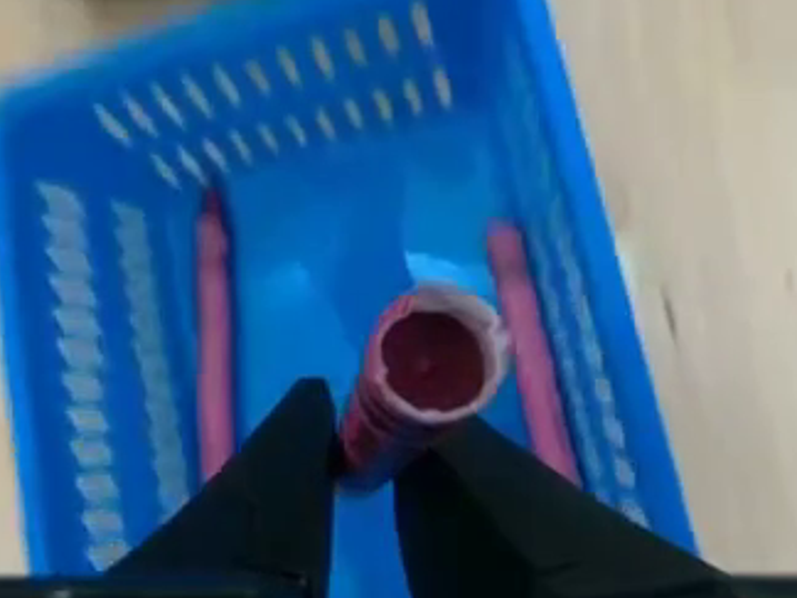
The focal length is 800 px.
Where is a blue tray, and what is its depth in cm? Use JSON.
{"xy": [129, 193], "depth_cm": 19.5}
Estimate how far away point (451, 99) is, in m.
0.184
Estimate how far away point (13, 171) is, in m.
0.162
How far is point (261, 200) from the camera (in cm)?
20.4
